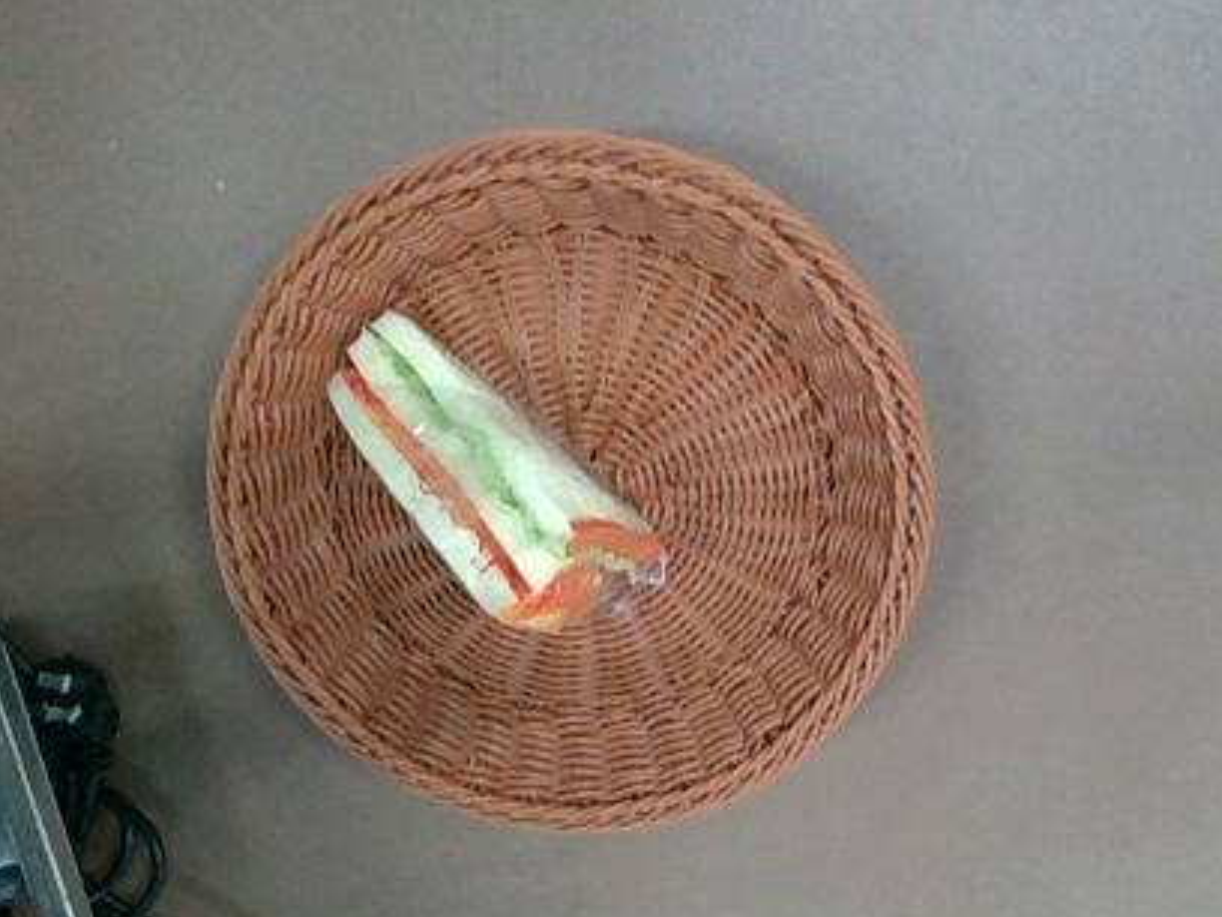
Prompt: Can the hand, opened 5 in, get around the sandwich?
(1) No
(2) Yes
Response: (2) Yes

Prompt: Estimate how far the basket at (738, 630) lies from the sandwich at (492, 471) in the physical scene.
(1) 6.3 in
(2) 12.1 in
(3) 3.2 in
(4) 1.7 in
Response: (1) 6.3 in

Prompt: distance from camera to the basket?
(1) 10.9 in
(2) 5.7 in
(3) 21.1 in
Response: (3) 21.1 in

Prompt: I'm curious how wide the basket is.
(1) 11.4 in
(2) 21.7 in
Response: (1) 11.4 in

